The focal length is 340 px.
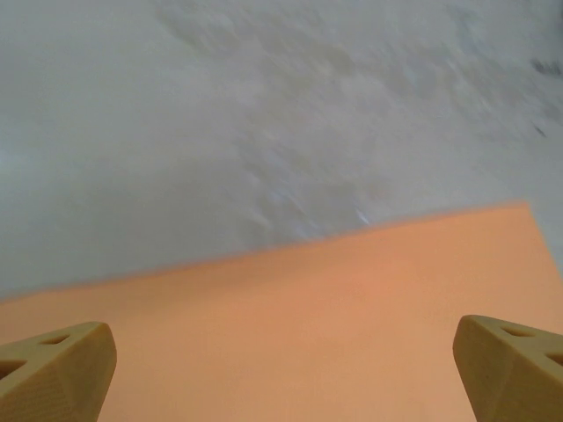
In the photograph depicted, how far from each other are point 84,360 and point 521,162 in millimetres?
323

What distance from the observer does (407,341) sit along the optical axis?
22.2cm

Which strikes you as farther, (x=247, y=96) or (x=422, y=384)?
(x=247, y=96)

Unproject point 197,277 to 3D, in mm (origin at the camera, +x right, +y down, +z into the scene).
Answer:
(-52, 45, 222)

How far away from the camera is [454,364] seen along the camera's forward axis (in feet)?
0.723

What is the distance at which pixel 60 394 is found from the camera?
0.241 feet

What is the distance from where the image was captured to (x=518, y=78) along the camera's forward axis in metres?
0.308

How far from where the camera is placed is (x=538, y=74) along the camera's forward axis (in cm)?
31.2

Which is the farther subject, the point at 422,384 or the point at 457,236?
the point at 457,236

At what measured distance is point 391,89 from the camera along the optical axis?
0.948ft

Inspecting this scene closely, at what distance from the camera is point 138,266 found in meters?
0.221

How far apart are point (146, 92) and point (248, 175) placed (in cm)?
10.5

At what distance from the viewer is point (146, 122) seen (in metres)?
0.256

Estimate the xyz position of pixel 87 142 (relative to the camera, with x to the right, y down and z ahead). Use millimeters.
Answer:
(-138, -48, 246)

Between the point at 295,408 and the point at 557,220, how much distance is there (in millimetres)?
242

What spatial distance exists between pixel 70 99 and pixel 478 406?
299mm

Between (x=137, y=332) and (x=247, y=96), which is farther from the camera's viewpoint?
(x=247, y=96)

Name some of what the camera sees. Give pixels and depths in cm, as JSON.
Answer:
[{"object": "paper", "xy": [334, 326], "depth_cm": 22.1}]
